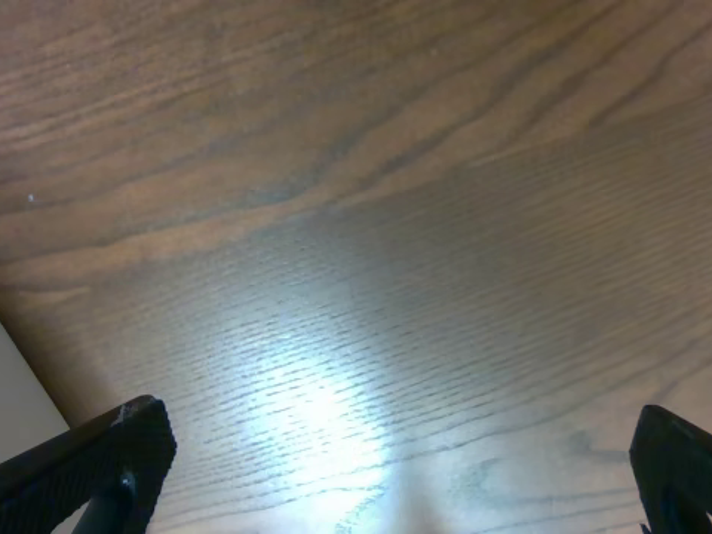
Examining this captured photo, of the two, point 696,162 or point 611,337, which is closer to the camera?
point 696,162

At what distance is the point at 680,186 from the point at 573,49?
9.7 cm

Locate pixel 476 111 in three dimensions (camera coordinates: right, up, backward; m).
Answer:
(0.063, 0.080, -0.245)

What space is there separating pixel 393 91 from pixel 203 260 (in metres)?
0.14

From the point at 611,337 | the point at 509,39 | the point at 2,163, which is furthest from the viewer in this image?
the point at 611,337

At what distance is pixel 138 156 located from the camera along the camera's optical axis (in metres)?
0.25

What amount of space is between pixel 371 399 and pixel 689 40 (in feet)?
0.86

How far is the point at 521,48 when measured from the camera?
236mm

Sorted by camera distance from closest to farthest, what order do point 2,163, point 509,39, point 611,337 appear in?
point 509,39 < point 2,163 < point 611,337

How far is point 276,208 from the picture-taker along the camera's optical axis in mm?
260

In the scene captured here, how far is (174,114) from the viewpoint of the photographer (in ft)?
0.81

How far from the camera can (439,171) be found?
253mm

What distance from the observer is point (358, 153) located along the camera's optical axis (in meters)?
0.25

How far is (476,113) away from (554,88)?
0.04 m

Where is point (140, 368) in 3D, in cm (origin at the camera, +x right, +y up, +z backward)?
(-12.3, -5.8, -28.5)

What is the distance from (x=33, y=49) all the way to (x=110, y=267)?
0.362ft

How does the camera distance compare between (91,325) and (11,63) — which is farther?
(91,325)

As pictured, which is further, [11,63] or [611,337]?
[611,337]

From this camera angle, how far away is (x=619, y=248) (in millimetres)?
263

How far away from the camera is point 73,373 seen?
0.29 metres

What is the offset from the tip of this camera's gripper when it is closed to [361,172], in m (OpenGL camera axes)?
(-0.004, 0.084, -0.159)

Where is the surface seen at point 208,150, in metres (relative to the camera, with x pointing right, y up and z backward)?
(-0.075, 0.060, -0.252)

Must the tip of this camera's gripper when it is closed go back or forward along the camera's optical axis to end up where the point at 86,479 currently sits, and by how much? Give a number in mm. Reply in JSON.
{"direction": "back", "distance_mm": 18}

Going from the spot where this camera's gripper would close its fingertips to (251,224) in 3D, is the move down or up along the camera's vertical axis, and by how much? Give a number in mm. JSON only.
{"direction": "up", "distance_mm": 57}

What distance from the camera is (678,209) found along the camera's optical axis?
0.840 feet

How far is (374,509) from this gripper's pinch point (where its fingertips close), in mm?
249

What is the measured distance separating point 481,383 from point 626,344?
91 mm
